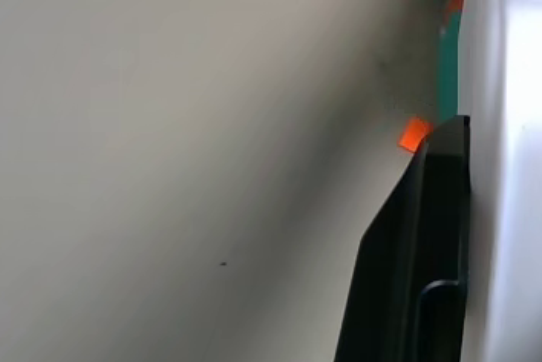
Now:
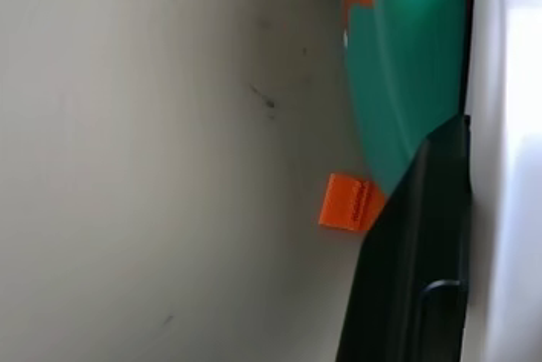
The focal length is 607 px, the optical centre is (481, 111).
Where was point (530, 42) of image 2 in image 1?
moved
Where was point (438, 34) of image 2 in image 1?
hidden
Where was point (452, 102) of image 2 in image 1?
hidden
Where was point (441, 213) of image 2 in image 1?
on the gripper
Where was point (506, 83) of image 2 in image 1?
moved
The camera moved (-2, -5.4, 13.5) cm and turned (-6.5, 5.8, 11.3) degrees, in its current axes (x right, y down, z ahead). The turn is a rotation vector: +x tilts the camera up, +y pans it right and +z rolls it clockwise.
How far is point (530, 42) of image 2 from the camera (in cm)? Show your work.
Same point in image 1: it moved, so can't triangulate
Depth: about 8.8 cm
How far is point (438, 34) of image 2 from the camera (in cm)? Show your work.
Same point in image 1: hidden, so can't triangulate
Depth: about 13.1 cm
